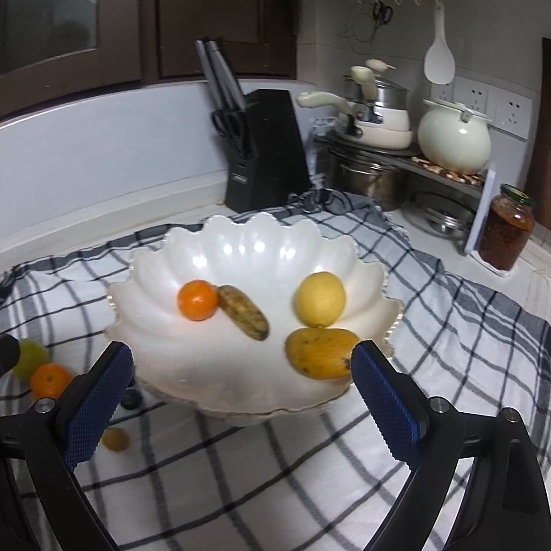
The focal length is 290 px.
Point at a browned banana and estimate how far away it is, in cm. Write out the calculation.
Position in the image: (242, 311)
Opposite edges: (232, 321), (252, 301)
Span in the image = sqrt((252 - 232)**2 + (321 - 301)**2) = 28 px
Actual span ~ 2.9 cm
Distance from the camera = focal length * actual span / span in the image = 290 * 2.9 / 28 = 30.0 cm
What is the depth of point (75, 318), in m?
0.327
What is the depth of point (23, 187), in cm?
38.1
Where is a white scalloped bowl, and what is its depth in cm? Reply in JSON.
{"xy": [260, 262], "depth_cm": 38.5}
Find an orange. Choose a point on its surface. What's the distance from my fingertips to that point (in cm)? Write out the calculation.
Where the fingertips would meet: pixel (243, 341), depth ~ 12.9 cm
Orange: pixel (196, 300), depth ~ 30.3 cm
Forward = object depth - fingertip depth = 30.3 - 12.9 = 17.4 cm
Right of the fingertips ~ -4.8 cm
Down from the fingertips ~ 0.4 cm
Distance = sqrt(forward**2 + right**2 + down**2) = sqrt(17.4**2 + (-4.8)**2 + 0.4**2) = 18.1 cm
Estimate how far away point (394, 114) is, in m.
0.470
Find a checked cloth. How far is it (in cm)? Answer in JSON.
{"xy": [474, 328], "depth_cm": 28.4}
